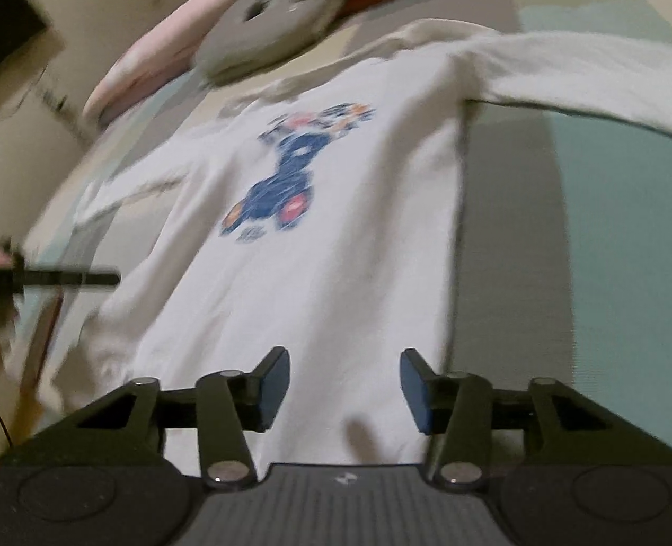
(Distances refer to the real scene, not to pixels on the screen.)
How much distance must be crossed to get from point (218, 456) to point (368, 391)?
0.471ft

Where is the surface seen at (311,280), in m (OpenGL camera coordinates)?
(-0.016, -0.005, -0.261)

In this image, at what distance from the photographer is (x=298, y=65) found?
545 millimetres

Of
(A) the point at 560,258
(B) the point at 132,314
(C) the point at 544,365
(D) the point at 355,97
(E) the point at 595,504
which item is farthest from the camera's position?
(D) the point at 355,97

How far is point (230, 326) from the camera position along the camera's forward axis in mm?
277

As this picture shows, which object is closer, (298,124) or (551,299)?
(551,299)

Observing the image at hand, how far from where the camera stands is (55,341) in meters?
0.453

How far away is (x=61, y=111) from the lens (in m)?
1.593

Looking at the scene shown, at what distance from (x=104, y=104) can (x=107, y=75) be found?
0.125m

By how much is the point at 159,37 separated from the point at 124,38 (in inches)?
58.99

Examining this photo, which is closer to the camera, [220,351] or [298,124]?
[220,351]

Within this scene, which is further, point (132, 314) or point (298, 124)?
point (298, 124)

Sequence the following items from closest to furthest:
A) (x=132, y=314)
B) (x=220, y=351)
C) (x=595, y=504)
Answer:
(x=595, y=504) < (x=220, y=351) < (x=132, y=314)

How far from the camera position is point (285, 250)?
0.964ft

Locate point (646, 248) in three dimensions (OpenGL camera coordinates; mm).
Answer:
(163, 12, -161)

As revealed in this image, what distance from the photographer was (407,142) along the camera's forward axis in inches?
10.52

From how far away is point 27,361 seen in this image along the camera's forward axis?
0.477 m

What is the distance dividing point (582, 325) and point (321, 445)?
145 mm

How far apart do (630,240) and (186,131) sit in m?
0.631

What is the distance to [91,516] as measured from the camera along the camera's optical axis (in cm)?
4.1

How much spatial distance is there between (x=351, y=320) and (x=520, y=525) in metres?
0.187

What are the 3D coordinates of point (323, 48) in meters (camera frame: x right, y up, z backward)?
(-0.021, 0.348, -0.544)

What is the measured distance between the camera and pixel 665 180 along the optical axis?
171mm
